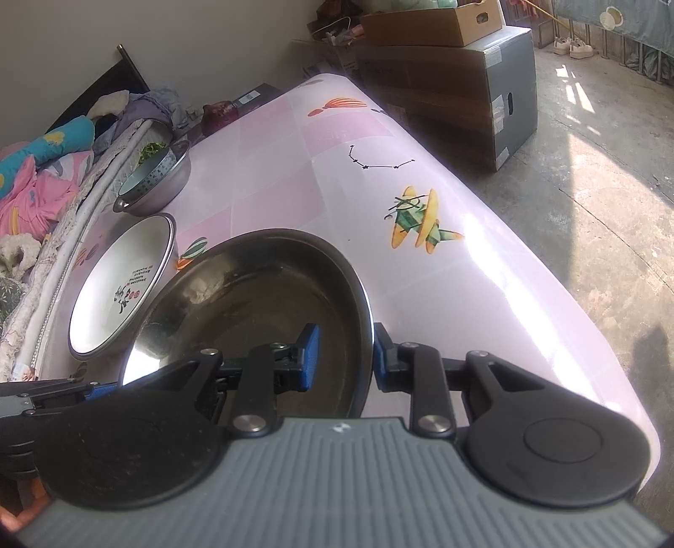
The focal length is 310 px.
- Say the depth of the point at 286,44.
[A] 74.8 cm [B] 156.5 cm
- [B] 156.5 cm
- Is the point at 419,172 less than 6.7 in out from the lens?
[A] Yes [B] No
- [B] No
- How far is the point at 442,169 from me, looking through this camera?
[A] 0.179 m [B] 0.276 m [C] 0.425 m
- [B] 0.276 m
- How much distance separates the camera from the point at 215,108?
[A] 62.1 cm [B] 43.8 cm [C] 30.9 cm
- [A] 62.1 cm
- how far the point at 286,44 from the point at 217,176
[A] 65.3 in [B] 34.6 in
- [A] 65.3 in
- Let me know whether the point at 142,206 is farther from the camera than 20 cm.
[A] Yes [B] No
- [A] Yes
